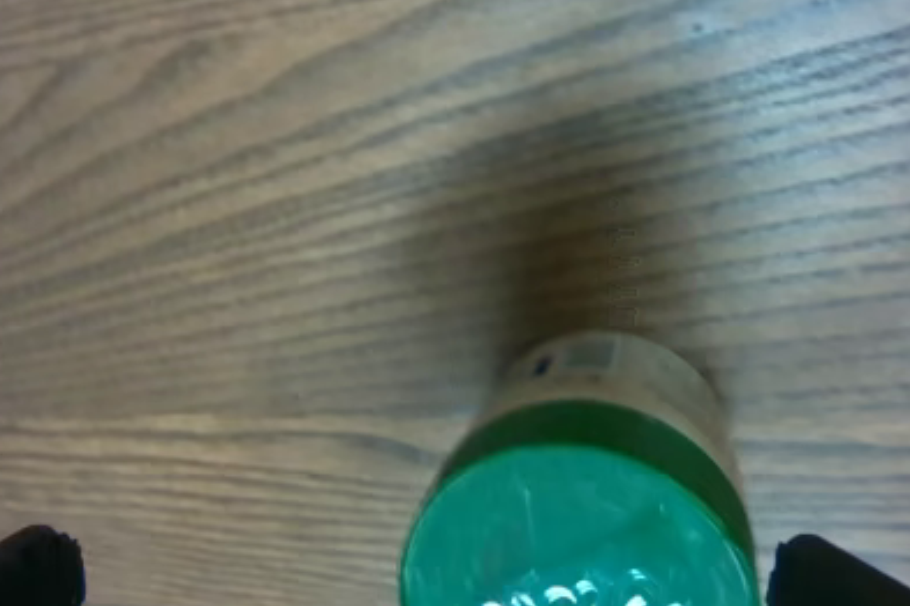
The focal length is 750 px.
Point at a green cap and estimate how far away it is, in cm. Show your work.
Pixel: (582, 597)
Edges: (404, 558), (749, 558)
Apparent span = 749 - 404 = 345 px
True span ≈ 6.0 cm
Depth = focal length × true span / apparent span = 750 × 6.0 / 345 = 13.0 cm
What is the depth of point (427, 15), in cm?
20.4
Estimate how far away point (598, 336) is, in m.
0.202
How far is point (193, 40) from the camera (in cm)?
22.5
